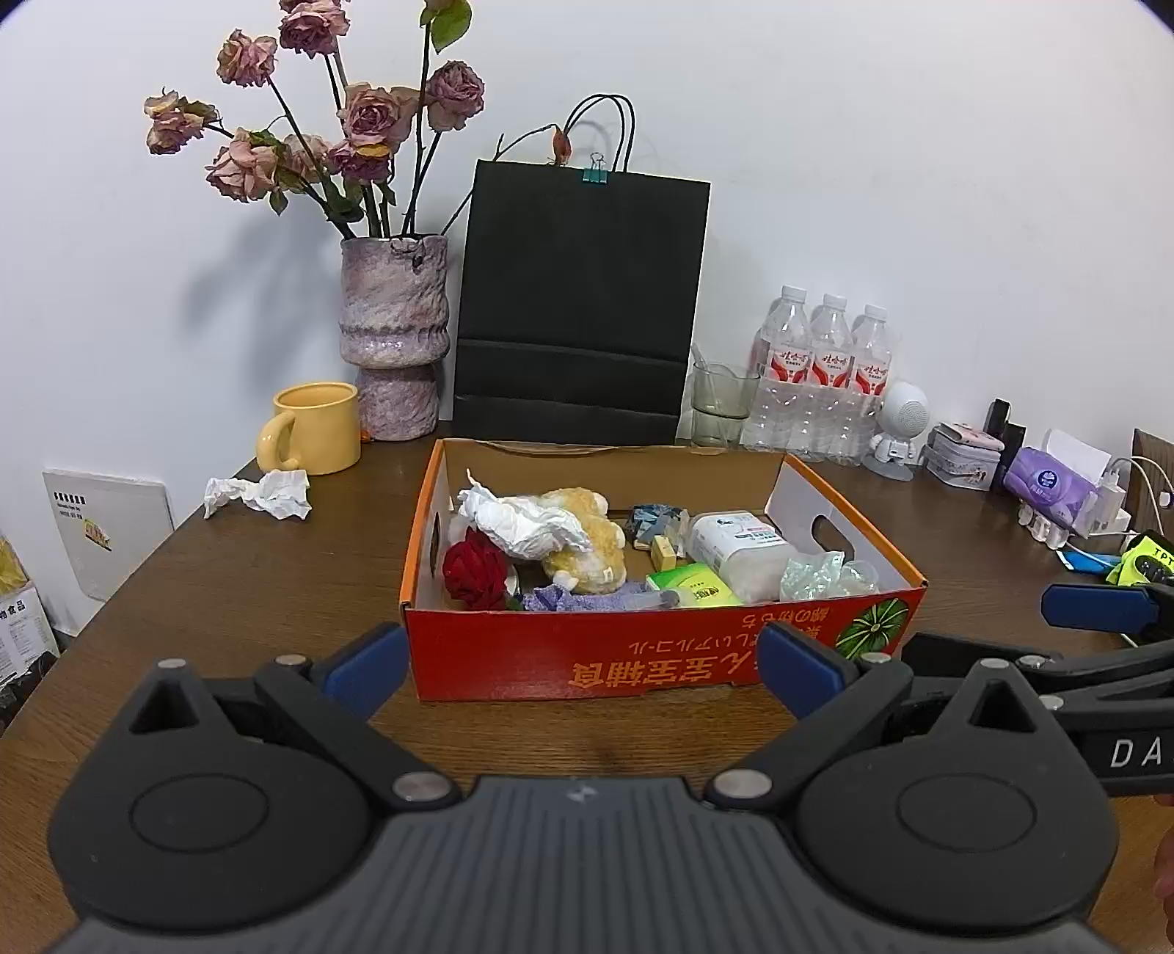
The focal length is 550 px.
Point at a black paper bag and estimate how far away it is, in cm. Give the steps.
Position in the image: (580, 307)
Opposite edges: (460, 294), (693, 324)
Apparent size = √((693 - 460)² + (324 - 294)²) = 235 px
Real size ≈ 25.7 cm
Depth = focal length × real size / apparent size = 550 × 25.7 / 235 = 60.1 cm
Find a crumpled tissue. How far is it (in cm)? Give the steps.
Position in the image: (525, 524)
Opposite edges: (455, 504), (589, 548)
Apparent size = √((589 - 455)² + (548 - 504)²) = 141 px
Real size ≈ 9.0 cm
Depth = focal length × real size / apparent size = 550 × 9.0 / 141 = 35.1 cm
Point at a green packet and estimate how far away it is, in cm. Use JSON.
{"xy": [694, 588], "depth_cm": 37.8}
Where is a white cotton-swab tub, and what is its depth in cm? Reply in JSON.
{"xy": [742, 551], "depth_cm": 39.5}
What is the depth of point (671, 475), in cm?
50.9
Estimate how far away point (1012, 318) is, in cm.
66.6
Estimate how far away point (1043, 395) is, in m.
0.722
